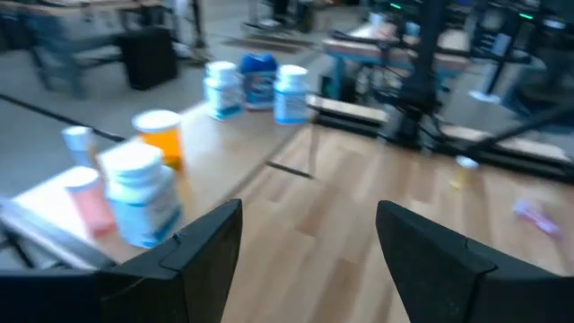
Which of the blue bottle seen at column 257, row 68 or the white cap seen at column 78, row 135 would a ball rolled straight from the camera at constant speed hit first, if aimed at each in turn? The white cap.
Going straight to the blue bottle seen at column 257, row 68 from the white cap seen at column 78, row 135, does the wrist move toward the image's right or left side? Right.
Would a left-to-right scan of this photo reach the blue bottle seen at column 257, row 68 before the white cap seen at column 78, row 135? No.
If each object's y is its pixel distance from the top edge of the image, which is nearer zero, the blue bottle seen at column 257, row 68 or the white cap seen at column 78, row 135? The blue bottle.
